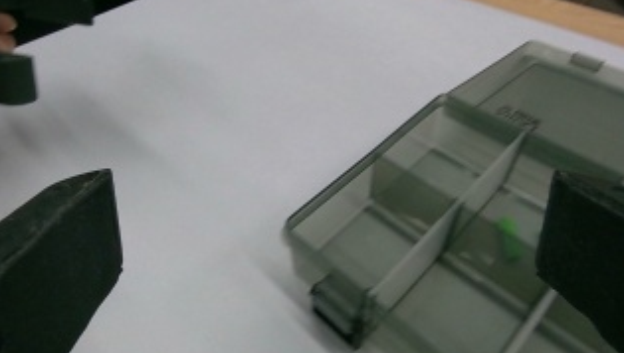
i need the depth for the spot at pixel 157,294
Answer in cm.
21.7
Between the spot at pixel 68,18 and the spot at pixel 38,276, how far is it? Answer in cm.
25.1
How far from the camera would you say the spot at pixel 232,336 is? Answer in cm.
20.2
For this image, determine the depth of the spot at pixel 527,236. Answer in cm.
23.4
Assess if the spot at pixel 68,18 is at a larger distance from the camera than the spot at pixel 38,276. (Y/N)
Y
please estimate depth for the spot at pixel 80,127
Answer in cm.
30.6
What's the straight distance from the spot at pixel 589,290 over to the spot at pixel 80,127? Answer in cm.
32.0
